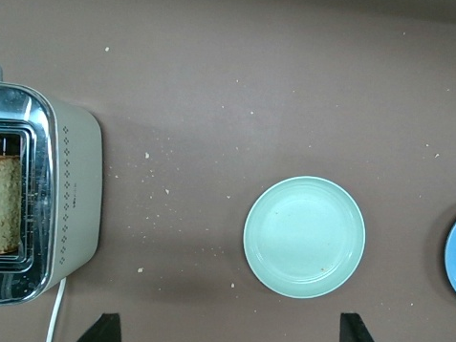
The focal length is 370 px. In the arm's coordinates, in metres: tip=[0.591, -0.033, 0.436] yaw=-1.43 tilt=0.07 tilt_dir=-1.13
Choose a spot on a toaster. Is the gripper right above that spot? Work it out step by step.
Toaster: at (37, 191)
Where the gripper would land: (231, 201)
Gap right in the picture ≈ -0.212 m
Gap up in the picture ≈ 0.038 m
Picture right, in the arm's axes = (cos(yaw), sin(yaw)) = (cos(-1.43), sin(-1.43)) = (0.140, -0.990)
Picture up, in the arm's axes = (-sin(yaw), cos(yaw)) = (0.990, 0.140)
Move = gap right × picture right + gap up × picture up = -0.212 × (0.140, -0.990) + 0.038 × (0.990, 0.140) = (0.008, 0.215) m
Goal = tip + move = (0.591, -0.033) + (0.008, 0.215) = (0.599, 0.182) m
Distance to move = √(0.008² + 0.215²) = 0.215 m
Lined up (within 0.02 m)? 0.215 ≥ 0.02, so no
